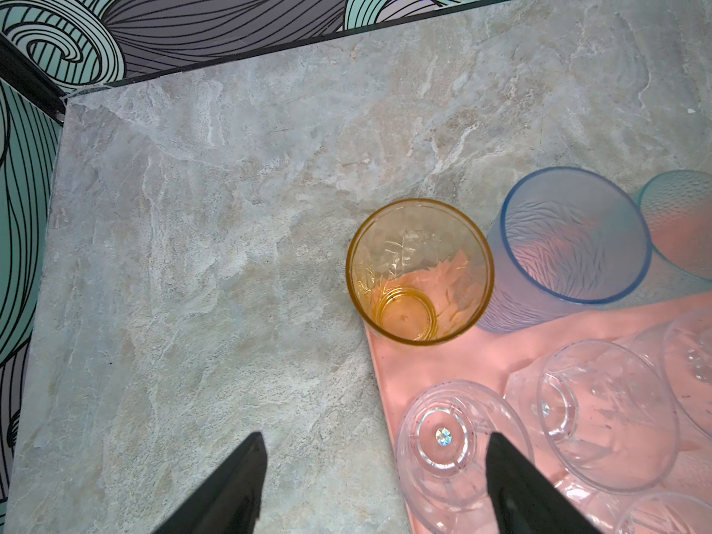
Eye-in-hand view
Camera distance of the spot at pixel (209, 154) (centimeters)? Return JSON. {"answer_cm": 40.2}
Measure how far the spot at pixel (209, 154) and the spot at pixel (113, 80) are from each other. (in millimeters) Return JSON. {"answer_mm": 242}
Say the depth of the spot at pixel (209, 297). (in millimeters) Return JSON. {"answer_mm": 335}
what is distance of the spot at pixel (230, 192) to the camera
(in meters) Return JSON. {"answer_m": 0.379}
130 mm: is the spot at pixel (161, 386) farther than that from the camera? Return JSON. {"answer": true}
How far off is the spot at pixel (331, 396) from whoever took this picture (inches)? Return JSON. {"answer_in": 11.3}
